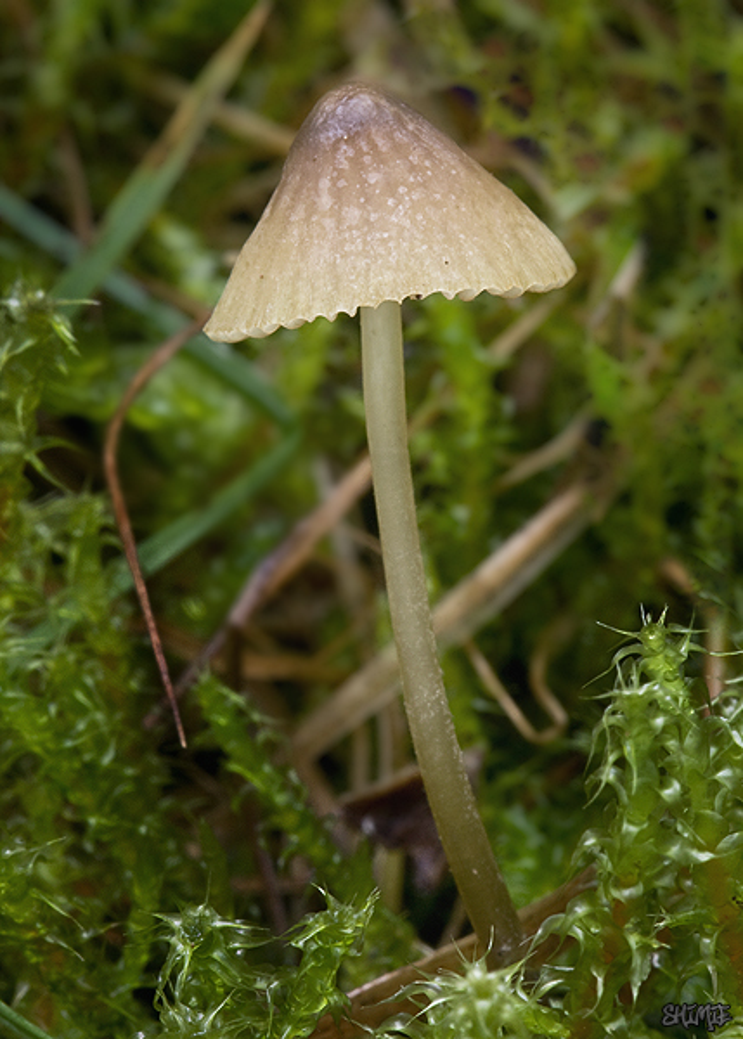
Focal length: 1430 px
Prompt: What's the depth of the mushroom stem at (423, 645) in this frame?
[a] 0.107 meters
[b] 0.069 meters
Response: b

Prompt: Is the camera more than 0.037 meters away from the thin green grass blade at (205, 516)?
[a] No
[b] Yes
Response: b

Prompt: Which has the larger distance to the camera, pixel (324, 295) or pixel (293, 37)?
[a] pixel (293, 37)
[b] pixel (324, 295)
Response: a

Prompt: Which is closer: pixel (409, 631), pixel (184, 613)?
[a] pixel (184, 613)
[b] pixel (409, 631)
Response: b

